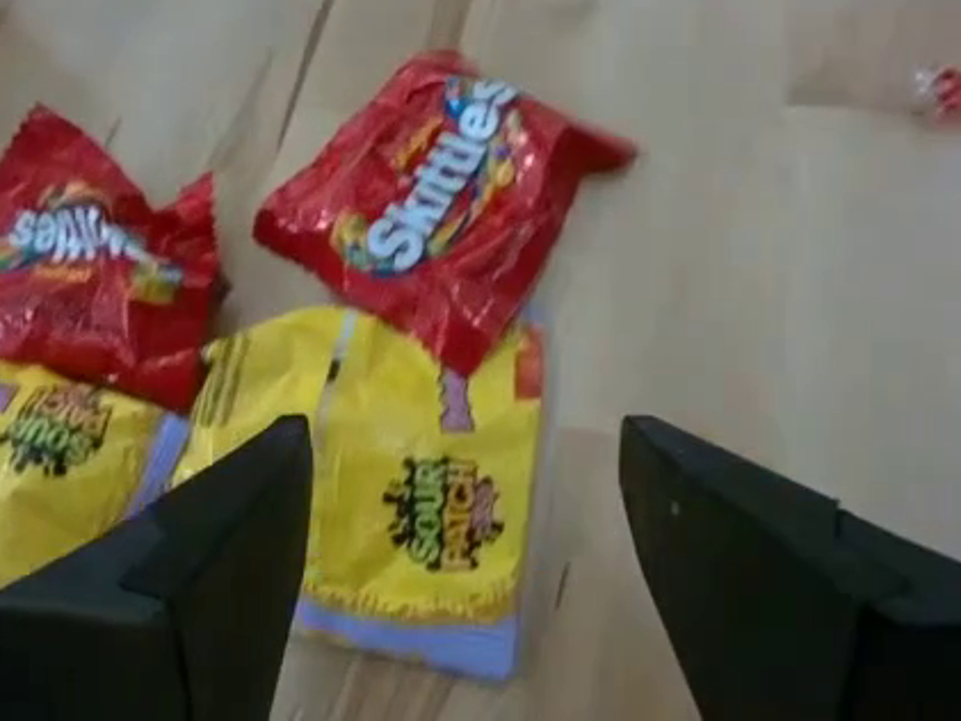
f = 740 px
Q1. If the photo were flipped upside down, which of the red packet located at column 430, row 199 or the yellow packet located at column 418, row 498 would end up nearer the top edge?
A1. the yellow packet

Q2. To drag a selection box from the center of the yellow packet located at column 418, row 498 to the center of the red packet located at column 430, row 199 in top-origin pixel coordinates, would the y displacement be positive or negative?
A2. negative

